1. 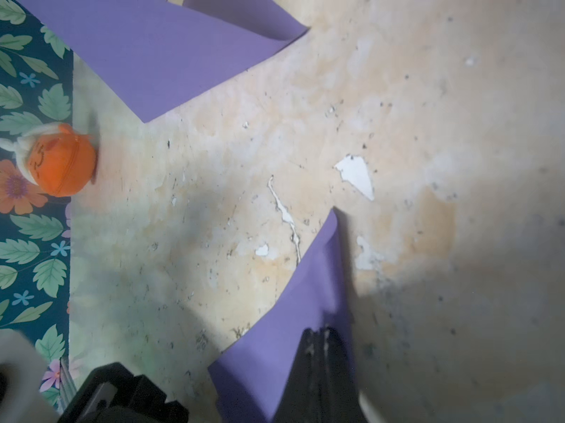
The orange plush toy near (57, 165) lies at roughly 35 cm from the camera.
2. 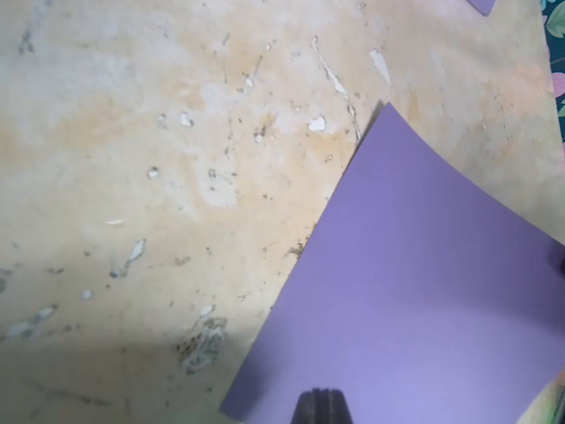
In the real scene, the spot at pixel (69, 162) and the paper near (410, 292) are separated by 13 cm, point to point.
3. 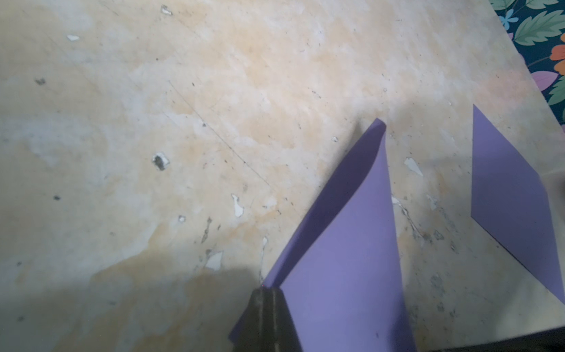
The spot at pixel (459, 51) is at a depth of 29 cm.
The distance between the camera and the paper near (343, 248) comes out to 11 cm.
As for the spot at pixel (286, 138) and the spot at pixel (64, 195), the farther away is the spot at pixel (286, 138).
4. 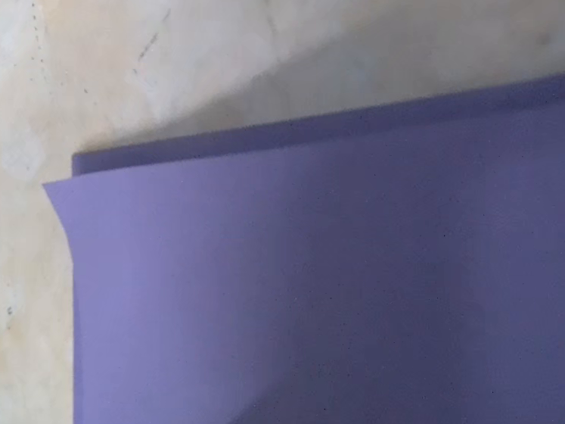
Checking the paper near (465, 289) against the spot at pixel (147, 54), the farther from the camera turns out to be the spot at pixel (147, 54).
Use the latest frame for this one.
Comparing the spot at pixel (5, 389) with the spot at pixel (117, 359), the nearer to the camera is the spot at pixel (117, 359).
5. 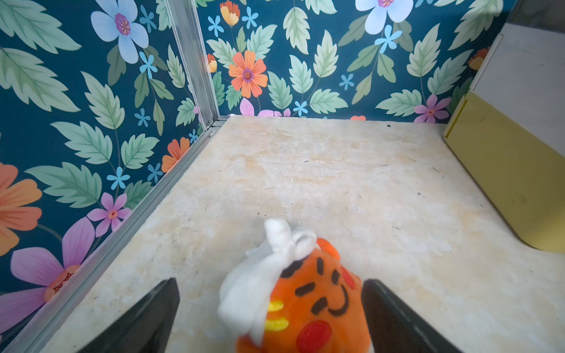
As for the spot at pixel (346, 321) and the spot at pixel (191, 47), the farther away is the spot at pixel (191, 47).
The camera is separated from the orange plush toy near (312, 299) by 12 cm.
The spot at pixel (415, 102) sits 40 cm from the camera.
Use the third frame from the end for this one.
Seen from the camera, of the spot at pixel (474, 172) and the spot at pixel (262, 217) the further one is the spot at pixel (474, 172).
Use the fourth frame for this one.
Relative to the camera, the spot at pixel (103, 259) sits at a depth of 11 cm.
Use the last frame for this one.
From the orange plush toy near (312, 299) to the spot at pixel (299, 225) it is 12 cm.
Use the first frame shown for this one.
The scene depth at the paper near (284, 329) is 11 cm.
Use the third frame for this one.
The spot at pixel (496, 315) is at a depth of 17 cm.
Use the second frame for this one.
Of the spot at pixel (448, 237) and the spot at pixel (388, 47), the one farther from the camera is the spot at pixel (388, 47).
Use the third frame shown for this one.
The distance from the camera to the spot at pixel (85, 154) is 8 cm.
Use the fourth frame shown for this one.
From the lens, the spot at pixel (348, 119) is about 9 cm away.
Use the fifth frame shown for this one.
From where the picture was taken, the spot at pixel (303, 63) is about 40 cm away.
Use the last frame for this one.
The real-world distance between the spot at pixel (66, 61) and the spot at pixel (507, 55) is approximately 54 cm.
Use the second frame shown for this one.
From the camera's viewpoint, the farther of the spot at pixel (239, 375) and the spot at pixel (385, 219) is the spot at pixel (385, 219).
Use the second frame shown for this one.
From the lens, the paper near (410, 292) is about 14 cm away.
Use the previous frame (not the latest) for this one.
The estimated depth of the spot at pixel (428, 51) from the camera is 8 cm.
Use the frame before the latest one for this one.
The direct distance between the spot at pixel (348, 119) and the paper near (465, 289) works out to 3 cm.
